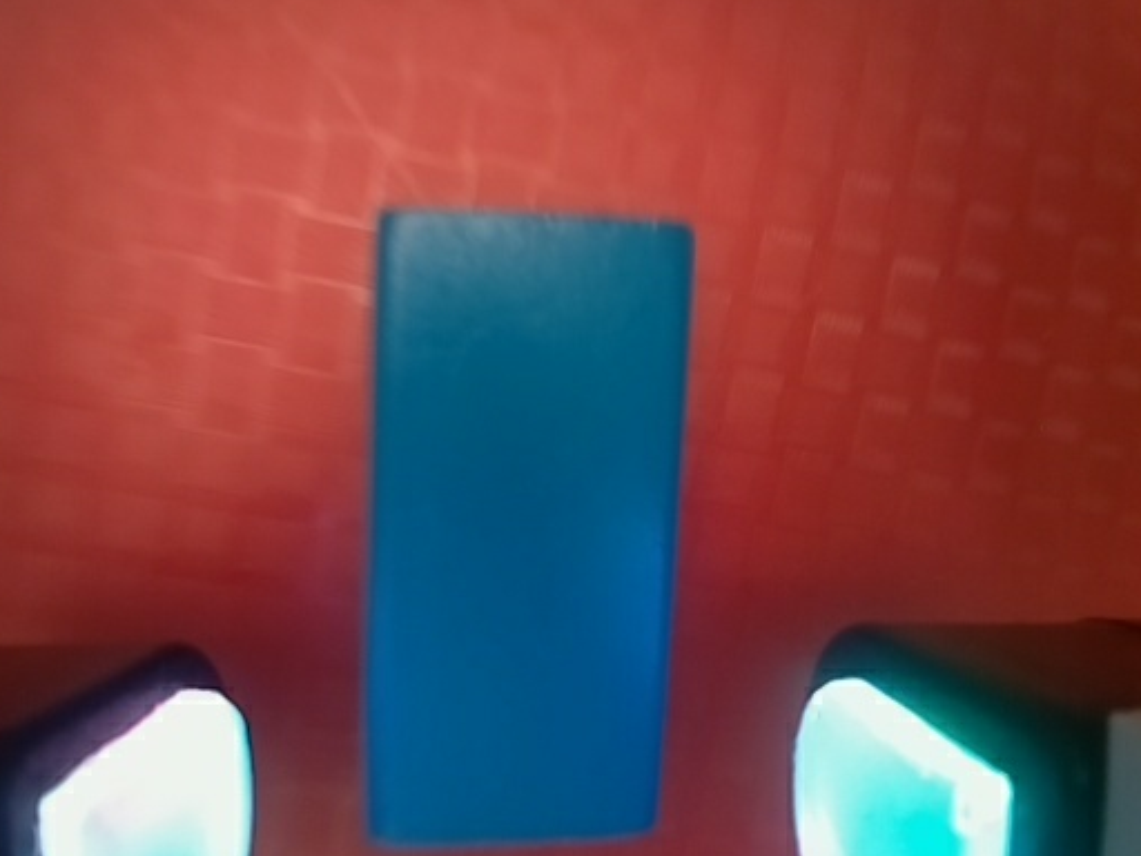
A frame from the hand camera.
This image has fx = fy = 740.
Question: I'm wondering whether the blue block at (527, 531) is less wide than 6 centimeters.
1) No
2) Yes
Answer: 2

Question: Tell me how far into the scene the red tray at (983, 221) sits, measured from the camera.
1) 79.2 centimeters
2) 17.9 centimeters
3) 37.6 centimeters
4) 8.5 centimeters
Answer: 4

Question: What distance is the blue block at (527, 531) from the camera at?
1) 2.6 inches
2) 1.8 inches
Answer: 1

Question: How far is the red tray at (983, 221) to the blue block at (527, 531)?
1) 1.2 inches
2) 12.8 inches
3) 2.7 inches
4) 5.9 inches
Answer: 3

